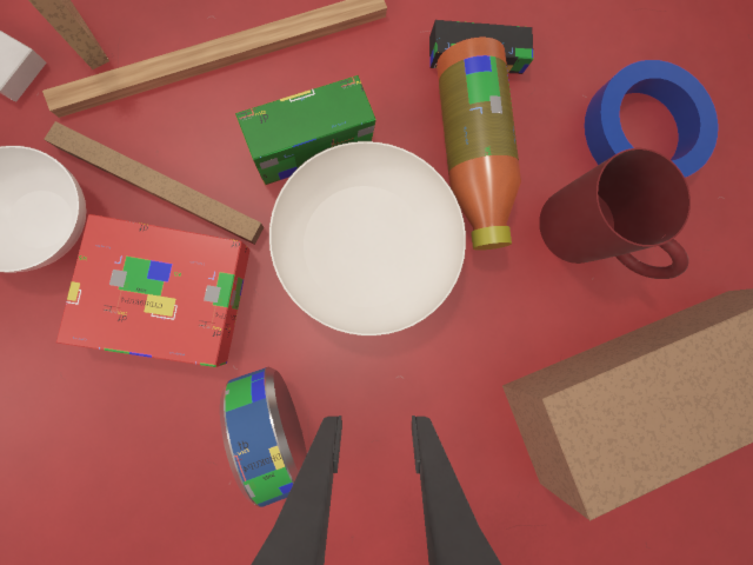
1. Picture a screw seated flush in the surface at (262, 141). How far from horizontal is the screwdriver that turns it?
approximately 90 deg
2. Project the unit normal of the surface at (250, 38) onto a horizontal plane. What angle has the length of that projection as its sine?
approximately 0 deg
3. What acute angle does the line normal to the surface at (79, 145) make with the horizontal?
approximately 90 deg
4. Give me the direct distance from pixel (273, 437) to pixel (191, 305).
approximately 0.115 meters
